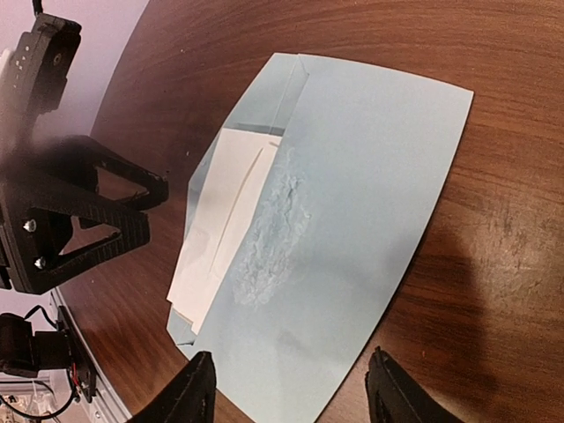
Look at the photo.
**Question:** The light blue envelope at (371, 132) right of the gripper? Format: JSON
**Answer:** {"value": true}

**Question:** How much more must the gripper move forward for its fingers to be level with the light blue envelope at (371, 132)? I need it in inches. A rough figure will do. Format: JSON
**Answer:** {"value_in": 4}

